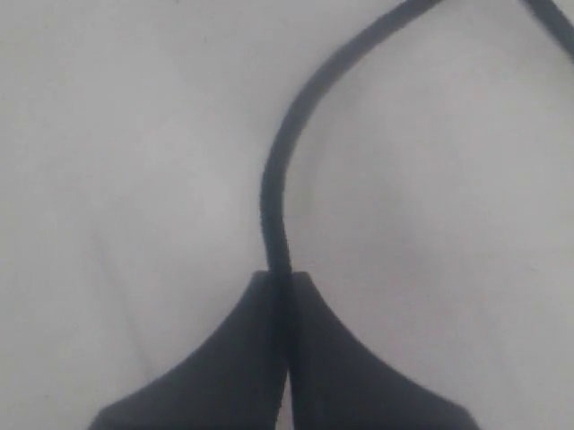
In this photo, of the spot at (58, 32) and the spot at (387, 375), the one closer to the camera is the spot at (387, 375).
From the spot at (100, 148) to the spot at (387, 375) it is 15.1 cm.
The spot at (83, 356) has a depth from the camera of 17.7 cm.
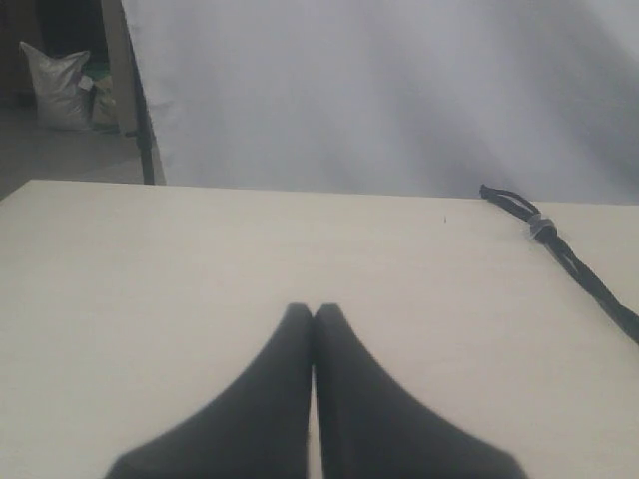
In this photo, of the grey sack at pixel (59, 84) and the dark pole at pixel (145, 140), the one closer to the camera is the dark pole.
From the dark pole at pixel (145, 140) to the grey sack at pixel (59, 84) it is 258.1 cm.
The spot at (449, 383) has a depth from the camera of 37.6 cm.
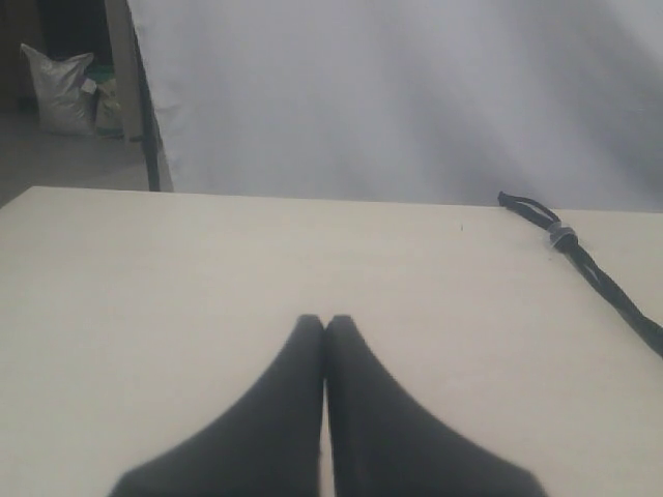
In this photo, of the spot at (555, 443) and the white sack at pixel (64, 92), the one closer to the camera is the spot at (555, 443).
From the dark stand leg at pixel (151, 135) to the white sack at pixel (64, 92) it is 258.3 cm.
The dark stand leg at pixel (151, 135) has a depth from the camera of 97.3 cm.
